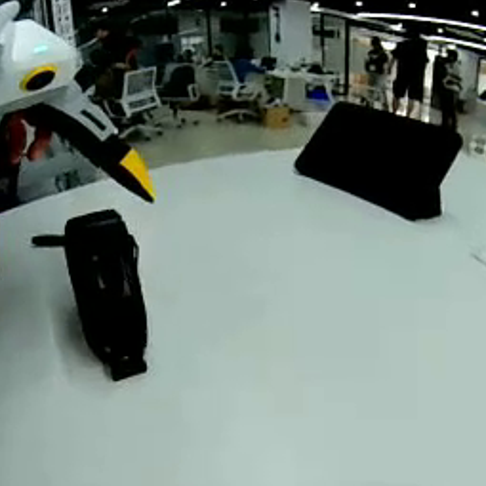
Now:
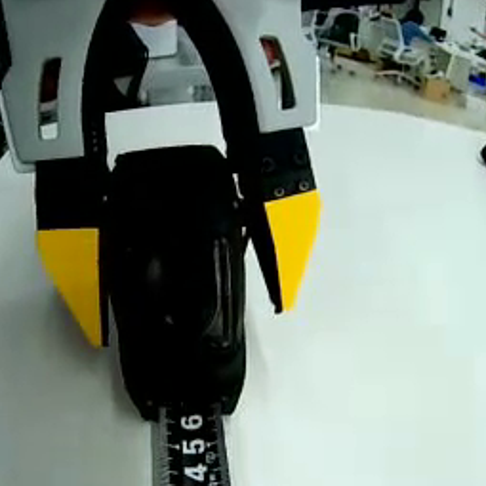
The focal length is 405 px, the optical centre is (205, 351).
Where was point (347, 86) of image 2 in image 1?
[193, 137]
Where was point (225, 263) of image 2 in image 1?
[123, 257]
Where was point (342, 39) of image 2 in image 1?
[181, 92]
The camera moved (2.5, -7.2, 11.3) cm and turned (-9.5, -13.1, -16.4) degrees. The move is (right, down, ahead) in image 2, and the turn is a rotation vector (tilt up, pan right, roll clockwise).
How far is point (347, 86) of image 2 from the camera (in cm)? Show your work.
In image 1: (193, 137)
Lens distortion: too large to triangulate
Depth by eye ≈ 279.5 cm
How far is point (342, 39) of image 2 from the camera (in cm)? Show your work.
In image 1: (181, 92)
Lens distortion: too large to triangulate
Depth by eye ≈ 320.9 cm
